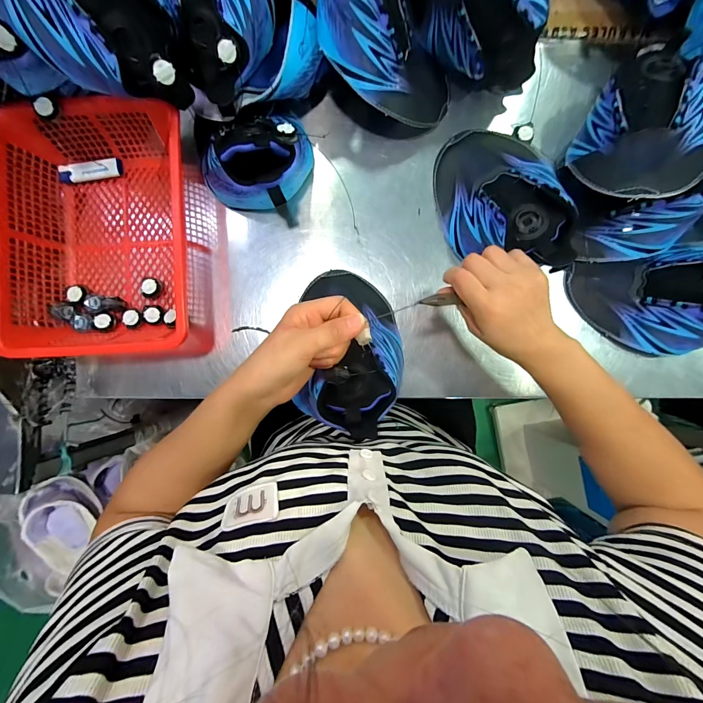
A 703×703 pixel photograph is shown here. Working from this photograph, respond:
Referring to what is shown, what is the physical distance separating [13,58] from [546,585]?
0.635 metres

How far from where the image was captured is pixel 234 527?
23.3cm

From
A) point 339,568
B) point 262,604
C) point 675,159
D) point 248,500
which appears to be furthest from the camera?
point 675,159

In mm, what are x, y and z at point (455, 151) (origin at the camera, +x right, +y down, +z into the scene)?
(140, -270, 453)

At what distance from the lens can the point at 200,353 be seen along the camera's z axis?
0.459 metres

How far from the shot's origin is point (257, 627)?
180 millimetres

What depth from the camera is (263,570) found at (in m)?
0.206

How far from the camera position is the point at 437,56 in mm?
441

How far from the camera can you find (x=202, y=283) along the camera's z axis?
473mm

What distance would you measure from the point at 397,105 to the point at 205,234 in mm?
316

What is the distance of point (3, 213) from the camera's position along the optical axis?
0.403 m

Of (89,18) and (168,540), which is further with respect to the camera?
(89,18)

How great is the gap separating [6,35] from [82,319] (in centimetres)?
28.8

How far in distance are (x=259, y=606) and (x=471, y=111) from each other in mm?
594

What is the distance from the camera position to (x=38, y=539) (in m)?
0.754

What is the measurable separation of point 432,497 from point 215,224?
0.484m

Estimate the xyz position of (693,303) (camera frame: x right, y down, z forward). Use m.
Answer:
(0.400, -0.056, 0.392)

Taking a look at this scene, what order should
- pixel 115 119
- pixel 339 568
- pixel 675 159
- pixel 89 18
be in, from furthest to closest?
pixel 115 119
pixel 675 159
pixel 89 18
pixel 339 568

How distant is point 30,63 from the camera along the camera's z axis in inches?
13.54

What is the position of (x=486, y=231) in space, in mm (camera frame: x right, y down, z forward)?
(164, -146, 409)

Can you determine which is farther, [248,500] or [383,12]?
[383,12]

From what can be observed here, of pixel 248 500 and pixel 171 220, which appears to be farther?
pixel 171 220

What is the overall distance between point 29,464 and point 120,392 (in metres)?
0.156
